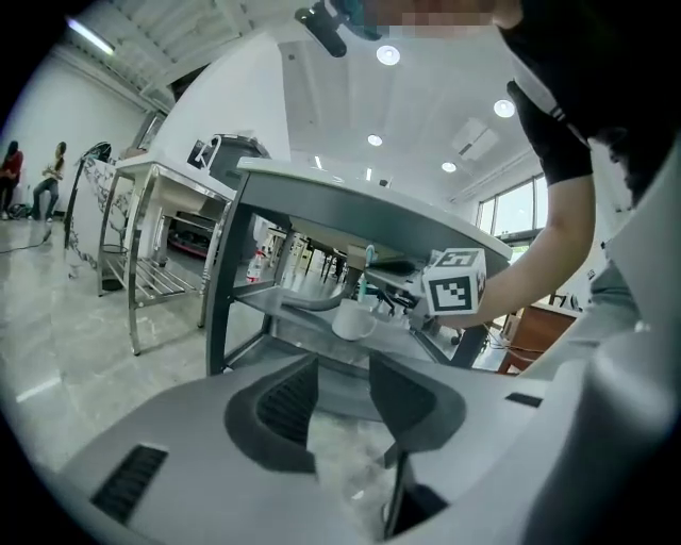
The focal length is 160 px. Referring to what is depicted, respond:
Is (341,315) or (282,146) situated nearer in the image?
(341,315)

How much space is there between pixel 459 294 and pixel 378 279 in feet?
0.427

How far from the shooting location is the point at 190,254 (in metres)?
0.982

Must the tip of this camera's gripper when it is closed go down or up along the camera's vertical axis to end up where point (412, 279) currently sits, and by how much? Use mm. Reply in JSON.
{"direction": "up", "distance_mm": 44}

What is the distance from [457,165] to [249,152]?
23.837 ft

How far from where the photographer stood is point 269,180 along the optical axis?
0.307 m

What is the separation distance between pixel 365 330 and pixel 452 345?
1.185 m

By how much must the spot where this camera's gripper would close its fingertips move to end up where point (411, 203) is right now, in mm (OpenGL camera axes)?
(130, 191, -177)

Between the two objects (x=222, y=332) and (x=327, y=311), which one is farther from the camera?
(x=327, y=311)

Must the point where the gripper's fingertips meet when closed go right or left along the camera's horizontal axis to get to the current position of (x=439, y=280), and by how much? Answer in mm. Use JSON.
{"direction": "right", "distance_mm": 118}

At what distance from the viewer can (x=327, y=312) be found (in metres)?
0.574

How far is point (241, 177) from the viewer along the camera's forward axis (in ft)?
3.376

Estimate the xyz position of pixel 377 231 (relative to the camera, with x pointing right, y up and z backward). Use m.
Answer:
(0.070, 0.082, -0.301)

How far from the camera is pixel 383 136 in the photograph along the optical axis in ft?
17.057

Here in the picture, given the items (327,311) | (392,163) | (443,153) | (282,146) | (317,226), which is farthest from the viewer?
(392,163)

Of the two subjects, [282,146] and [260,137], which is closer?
[260,137]

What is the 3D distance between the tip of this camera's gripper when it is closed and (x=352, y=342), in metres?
0.319

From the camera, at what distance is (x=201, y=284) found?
732mm

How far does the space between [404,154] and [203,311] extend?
7.987 metres

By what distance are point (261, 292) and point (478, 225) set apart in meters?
7.351

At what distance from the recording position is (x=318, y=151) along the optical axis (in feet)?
22.346

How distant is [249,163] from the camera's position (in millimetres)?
298

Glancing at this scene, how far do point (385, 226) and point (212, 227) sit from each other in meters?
1.309

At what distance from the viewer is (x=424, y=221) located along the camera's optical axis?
29.0cm

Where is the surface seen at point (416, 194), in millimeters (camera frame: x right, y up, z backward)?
(3587, 3782, -6791)

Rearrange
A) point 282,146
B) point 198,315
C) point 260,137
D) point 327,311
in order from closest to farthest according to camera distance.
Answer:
point 327,311 → point 198,315 → point 260,137 → point 282,146

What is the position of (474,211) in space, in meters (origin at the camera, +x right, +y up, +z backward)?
(5.221, 2.457, -5.033)
